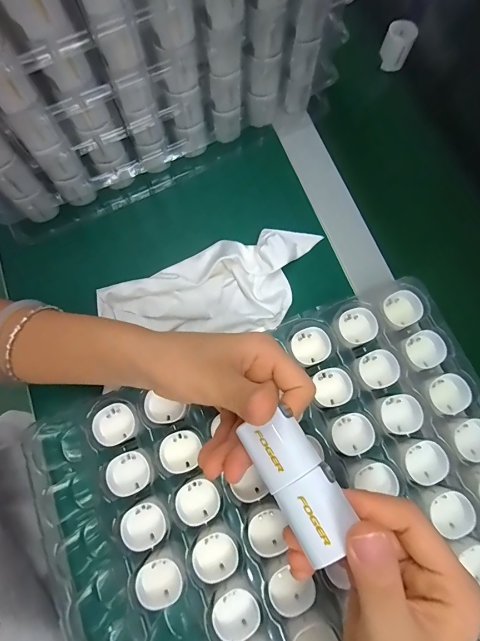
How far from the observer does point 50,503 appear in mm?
250

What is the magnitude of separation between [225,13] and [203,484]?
340 mm

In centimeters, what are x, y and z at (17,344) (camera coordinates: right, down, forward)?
(-15.5, 1.6, 24.6)

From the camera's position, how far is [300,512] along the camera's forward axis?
0.535 feet

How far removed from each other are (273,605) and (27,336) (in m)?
0.25

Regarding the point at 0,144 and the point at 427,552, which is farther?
the point at 0,144

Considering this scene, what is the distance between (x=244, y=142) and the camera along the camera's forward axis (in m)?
0.36

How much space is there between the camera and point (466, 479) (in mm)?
259

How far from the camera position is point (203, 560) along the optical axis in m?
0.24

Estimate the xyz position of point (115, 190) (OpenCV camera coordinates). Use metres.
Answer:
(-0.122, -0.128, 0.347)

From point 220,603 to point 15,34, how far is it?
1.222 feet

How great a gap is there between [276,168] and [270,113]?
54 millimetres

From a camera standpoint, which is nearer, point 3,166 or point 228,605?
point 228,605

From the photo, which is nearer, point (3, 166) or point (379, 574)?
point (379, 574)

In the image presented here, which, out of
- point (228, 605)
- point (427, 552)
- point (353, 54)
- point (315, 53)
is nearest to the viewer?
point (427, 552)

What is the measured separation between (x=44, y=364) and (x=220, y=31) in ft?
0.91

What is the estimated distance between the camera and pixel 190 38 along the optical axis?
257mm

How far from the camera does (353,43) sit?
1178 millimetres

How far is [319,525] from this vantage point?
15.9 centimetres

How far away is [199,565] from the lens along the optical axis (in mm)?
242

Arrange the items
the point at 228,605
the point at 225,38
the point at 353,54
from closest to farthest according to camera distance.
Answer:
the point at 228,605 → the point at 225,38 → the point at 353,54

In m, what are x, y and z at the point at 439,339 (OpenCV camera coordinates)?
(0.155, 0.015, 0.274)

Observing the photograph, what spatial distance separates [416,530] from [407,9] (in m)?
1.45
